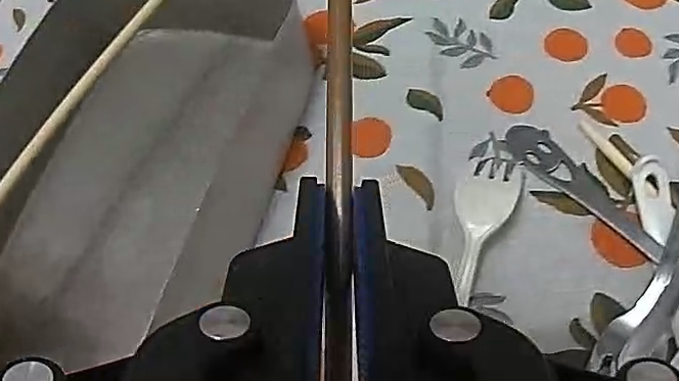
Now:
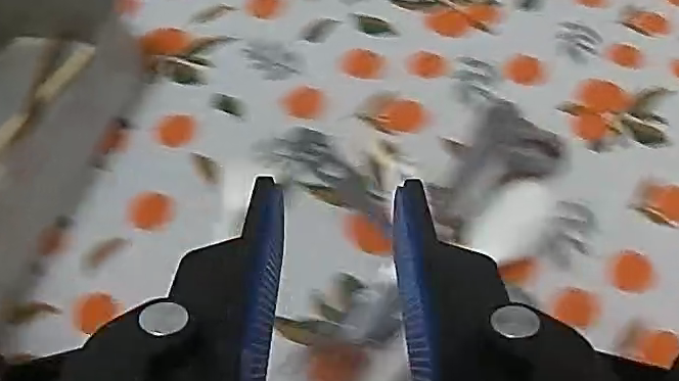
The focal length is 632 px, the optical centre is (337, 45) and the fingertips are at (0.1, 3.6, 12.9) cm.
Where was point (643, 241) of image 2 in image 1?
out of view
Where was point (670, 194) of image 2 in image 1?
out of view
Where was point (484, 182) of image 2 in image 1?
out of view
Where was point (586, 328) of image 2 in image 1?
out of view
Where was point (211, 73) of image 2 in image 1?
[395, 63]
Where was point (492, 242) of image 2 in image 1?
out of view
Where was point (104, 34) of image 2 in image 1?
[272, 20]
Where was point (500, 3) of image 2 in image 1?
out of view
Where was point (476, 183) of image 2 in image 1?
out of view
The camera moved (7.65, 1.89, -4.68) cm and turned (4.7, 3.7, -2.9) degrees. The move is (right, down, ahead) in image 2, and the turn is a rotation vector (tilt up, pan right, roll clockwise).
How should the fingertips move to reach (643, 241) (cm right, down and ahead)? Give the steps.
Same point in image 1: out of view, so can't triangulate
Depth by eye ~ 24.9 cm
Right of the camera ~ 13.7 cm
Down from the camera ~ 8.8 cm
Offset = (right, down, depth) - fingertips = (13.7, 8.8, 24.9) - (0.1, 3.6, 12.9) = (13.6, 5.2, 12.0) cm
Between the fingers? no
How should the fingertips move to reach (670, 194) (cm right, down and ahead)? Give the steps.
Same point in image 1: out of view, so can't triangulate
Depth by eye ~ 26.5 cm
Right of the camera ~ 15.9 cm
Down from the camera ~ 7.1 cm
Offset = (right, down, depth) - fingertips = (15.9, 7.1, 26.5) - (0.1, 3.6, 12.9) = (15.8, 3.5, 13.6) cm
Between the fingers? no
